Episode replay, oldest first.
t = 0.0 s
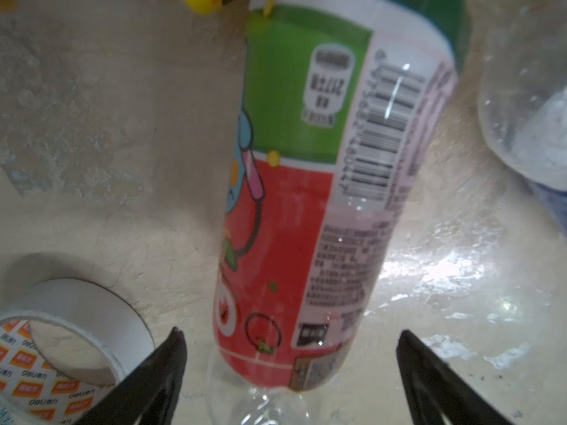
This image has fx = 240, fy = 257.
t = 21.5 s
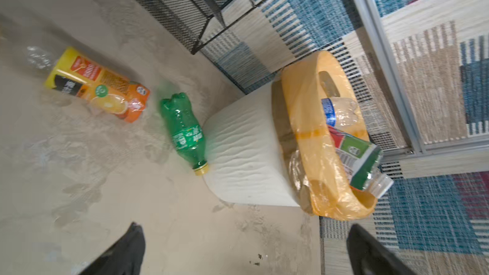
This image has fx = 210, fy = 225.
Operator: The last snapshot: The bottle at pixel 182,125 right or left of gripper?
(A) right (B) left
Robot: B
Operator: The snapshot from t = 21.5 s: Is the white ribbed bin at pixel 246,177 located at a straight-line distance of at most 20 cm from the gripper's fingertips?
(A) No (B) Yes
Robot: A
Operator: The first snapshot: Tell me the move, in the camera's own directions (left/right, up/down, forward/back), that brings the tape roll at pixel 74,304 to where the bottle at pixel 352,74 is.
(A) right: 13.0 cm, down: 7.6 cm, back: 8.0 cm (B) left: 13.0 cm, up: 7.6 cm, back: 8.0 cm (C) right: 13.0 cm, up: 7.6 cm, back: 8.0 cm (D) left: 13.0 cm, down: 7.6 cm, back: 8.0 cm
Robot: C
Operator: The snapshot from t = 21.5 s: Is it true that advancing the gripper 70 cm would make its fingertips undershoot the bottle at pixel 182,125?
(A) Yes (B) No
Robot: B
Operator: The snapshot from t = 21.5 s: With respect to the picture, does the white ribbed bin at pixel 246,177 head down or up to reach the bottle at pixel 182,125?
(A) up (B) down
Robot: A
